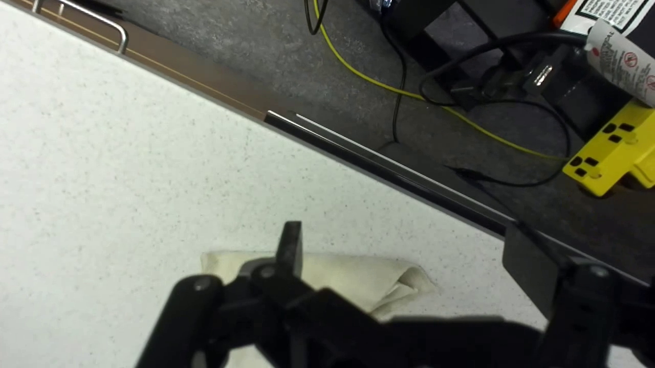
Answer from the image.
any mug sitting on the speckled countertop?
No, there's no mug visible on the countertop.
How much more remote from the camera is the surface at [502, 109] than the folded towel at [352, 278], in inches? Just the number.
33.3
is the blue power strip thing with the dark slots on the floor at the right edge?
The slotted thing on the floor at the right edge is yellow, not blue.
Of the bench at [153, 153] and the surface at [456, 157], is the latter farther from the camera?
yes
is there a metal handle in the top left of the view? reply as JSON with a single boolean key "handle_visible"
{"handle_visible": true}
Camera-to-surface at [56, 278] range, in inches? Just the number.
14.3
